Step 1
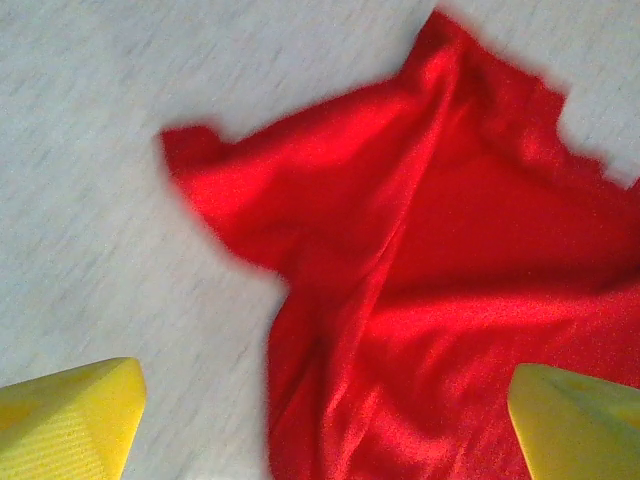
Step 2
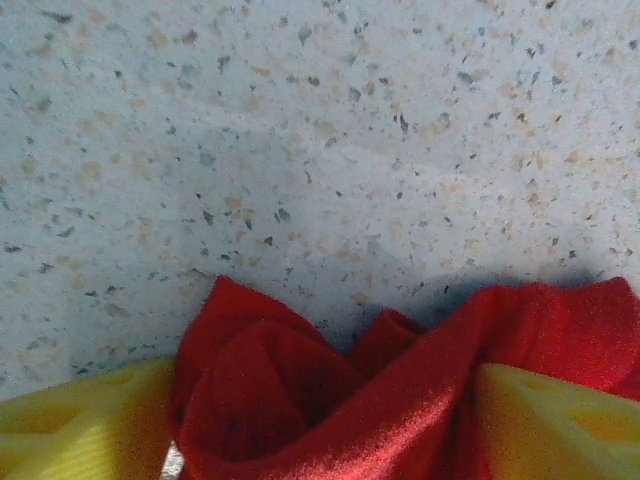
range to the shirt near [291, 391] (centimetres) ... 9
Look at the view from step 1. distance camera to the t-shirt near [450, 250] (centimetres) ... 27
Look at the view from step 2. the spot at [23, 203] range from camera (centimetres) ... 8
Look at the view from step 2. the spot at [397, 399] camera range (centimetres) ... 8
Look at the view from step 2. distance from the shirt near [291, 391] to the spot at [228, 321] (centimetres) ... 2
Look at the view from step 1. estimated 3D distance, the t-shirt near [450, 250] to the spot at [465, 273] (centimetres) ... 2
